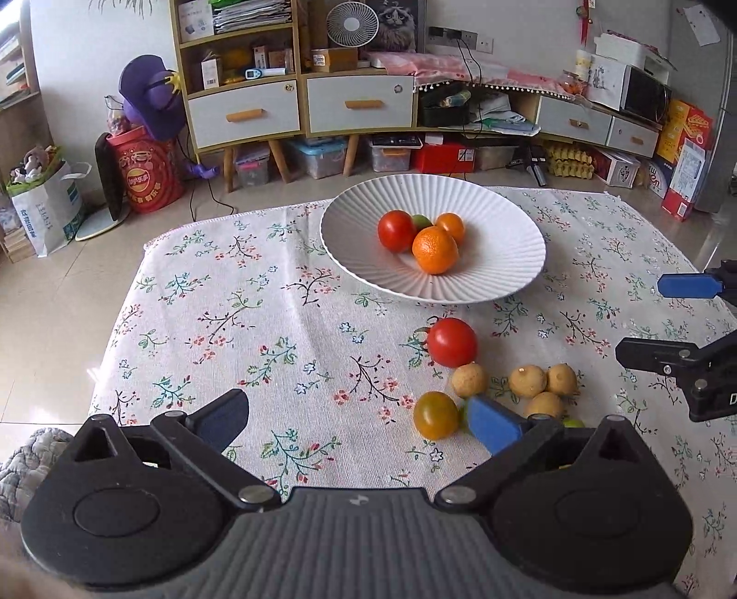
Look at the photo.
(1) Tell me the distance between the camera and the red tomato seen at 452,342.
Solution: 22.1 cm
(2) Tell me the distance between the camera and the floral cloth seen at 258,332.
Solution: 26.6 cm
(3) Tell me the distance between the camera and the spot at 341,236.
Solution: 30.0 cm
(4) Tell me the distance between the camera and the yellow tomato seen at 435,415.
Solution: 19.2 cm
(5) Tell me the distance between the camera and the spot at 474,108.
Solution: 105.0 cm
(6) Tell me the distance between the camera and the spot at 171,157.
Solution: 103.5 cm
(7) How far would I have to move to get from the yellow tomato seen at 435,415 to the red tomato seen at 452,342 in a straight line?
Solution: 5.3 cm
